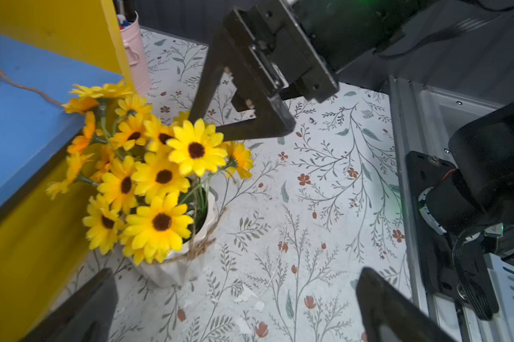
Q: What do the fingertips have to move, sideways, up/down and forward/back, to reach the pen cup at x=131, y=38 (cm)?
A: left by 15.0, up by 5.1, forward by 31.8
Q: please estimate depth for the sunflower pot at x=170, y=272
Answer in cm. Just the number.
A: 22.1
Q: tcp to the blue board at x=0, y=147 along the approach axis, how far
Answer in cm. Just the number.
A: 8.7
Q: In the wrist view, how should the gripper be shifted to sit in line with the blue board at x=0, y=147 (cm)?
A: left by 16.3, up by 0.7
Q: Do I correct left or right to get aligned with the sunflower pot at x=170, y=272?
A: left
